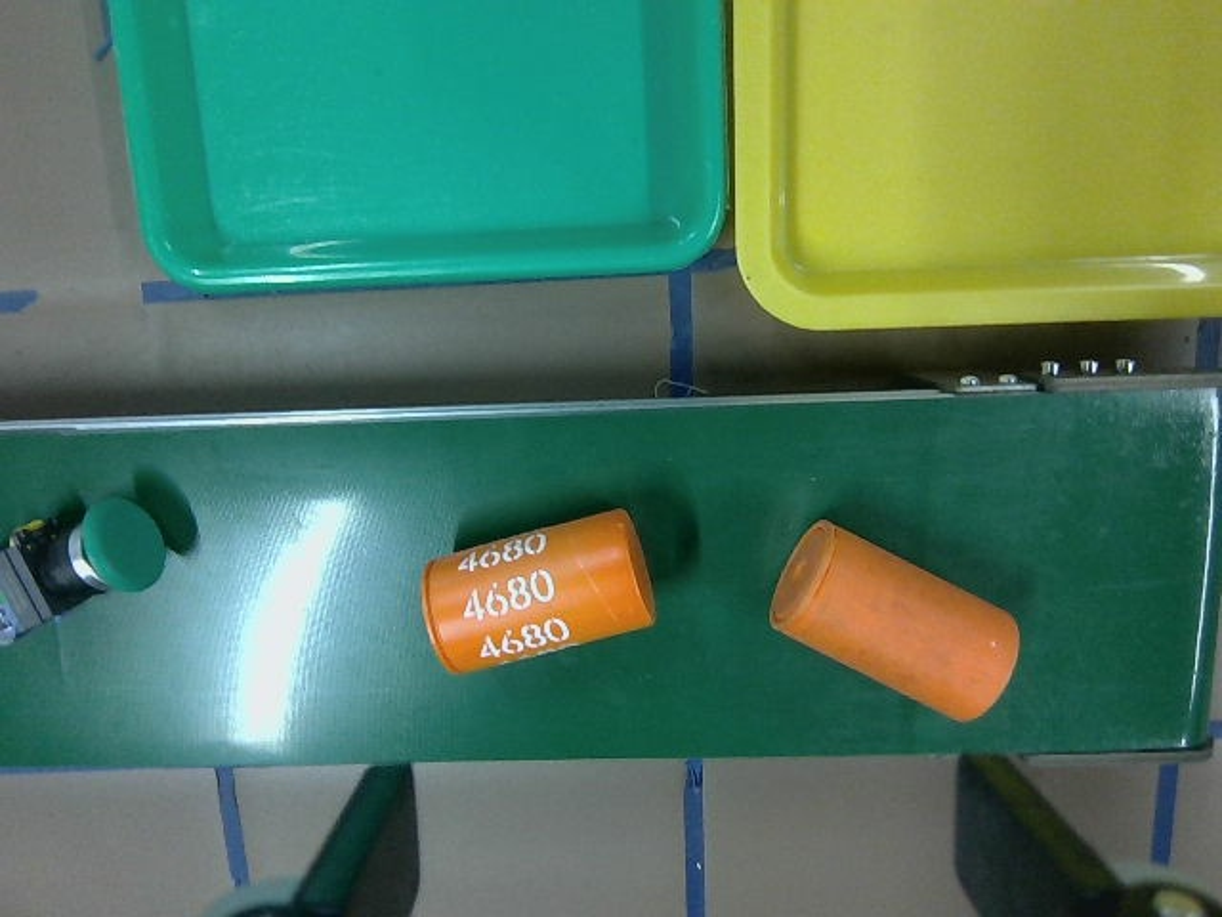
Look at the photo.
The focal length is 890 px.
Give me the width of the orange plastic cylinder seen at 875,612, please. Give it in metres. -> Somewhere near 0.044 metres.
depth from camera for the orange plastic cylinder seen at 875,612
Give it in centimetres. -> About 32.0 centimetres.
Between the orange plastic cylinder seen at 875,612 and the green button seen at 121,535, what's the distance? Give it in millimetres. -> Roughly 291 millimetres in a straight line.
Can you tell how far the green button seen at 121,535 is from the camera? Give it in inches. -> Looks like 13.8 inches.
